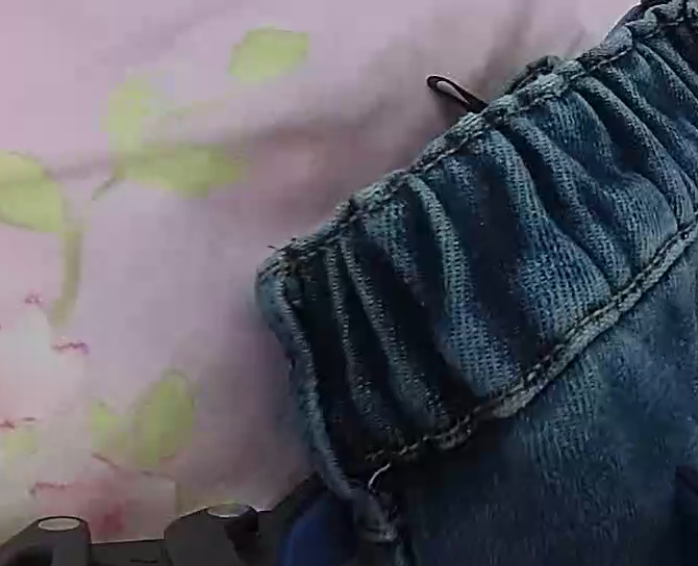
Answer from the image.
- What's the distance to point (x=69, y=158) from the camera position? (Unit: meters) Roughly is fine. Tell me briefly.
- Roughly 0.14 meters.
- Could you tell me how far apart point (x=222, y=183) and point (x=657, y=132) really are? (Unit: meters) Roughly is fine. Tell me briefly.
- Around 0.09 meters, point to point.
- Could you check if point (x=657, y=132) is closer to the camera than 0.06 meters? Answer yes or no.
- No
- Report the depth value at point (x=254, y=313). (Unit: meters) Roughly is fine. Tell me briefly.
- Around 0.15 meters.
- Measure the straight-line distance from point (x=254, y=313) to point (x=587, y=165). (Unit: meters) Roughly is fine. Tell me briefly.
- Around 0.07 meters.
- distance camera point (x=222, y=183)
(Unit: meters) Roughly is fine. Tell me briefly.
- It's 0.15 meters away.
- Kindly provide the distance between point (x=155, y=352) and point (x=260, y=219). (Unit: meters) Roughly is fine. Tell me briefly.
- Best guess: 0.03 meters.
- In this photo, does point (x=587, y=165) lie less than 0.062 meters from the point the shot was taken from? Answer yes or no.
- No
